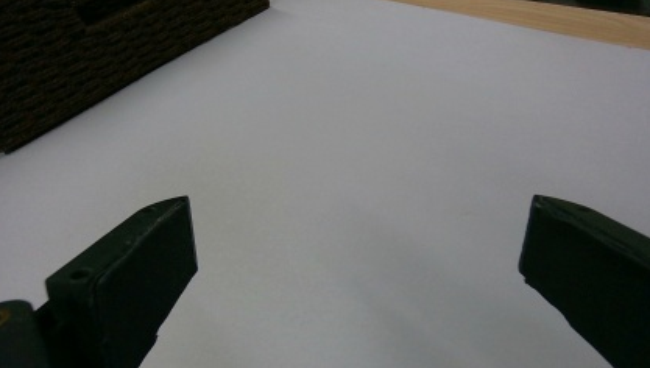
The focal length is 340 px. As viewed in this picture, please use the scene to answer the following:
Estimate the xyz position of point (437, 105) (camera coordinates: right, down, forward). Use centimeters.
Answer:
(9.3, -6.6, 28.2)

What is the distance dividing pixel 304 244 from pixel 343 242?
0.026 metres

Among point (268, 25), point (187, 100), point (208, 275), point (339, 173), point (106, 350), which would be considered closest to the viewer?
point (106, 350)

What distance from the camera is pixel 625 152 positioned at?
0.217 m

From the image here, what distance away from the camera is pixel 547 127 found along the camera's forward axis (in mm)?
243

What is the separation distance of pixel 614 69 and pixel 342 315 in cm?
28.8

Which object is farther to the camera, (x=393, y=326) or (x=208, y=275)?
(x=208, y=275)

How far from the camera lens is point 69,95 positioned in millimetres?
372

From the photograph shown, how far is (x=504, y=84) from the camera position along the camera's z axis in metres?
0.281

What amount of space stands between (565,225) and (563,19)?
1.305ft

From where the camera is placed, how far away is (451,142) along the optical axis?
0.252m

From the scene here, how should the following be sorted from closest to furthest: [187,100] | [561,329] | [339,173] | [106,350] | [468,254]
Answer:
1. [106,350]
2. [561,329]
3. [468,254]
4. [339,173]
5. [187,100]

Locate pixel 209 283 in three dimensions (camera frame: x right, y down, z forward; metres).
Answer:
(-0.073, 0.063, 0.214)

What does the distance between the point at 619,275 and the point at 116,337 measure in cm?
9.3

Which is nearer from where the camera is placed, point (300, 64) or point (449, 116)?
point (449, 116)

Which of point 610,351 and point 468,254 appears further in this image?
point 468,254

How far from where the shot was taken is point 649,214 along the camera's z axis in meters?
0.188

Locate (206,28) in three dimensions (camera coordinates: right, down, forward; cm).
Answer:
(-15.4, -20.1, 43.7)

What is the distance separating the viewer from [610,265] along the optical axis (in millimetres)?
62

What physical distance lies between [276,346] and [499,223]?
0.147 metres

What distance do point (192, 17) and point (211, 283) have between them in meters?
0.352

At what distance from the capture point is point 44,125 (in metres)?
0.369

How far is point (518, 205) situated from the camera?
20.8cm
